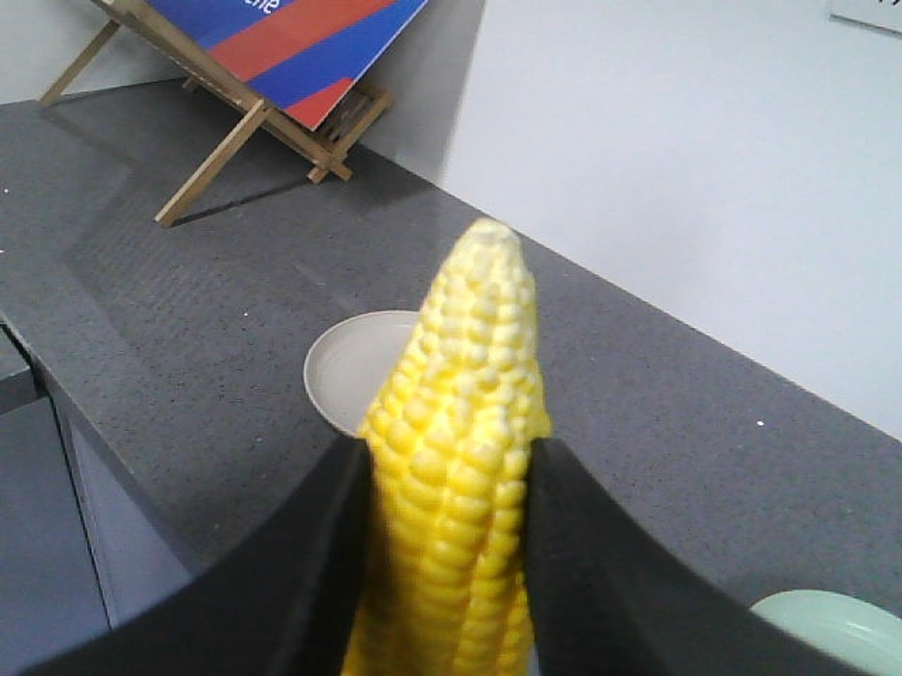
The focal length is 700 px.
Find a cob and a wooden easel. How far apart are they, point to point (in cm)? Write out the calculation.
Cob: at (455, 416), depth ≈ 10.4 cm
Wooden easel: at (324, 147), depth ≈ 109.5 cm
Offset across the image ≈ 34.4 cm
Depth offset = 109.5 - 10.4 = 99.1 cm
Straight-line distance = sqrt(offset across the image^2 + depth offset^2) = sqrt(34.4^2 + 99.1^2) = 104.9 cm
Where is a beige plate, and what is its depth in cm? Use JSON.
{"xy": [348, 362], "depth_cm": 74.9}
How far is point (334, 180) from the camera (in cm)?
112.2
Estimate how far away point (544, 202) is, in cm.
101.1
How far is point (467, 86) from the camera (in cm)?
104.6
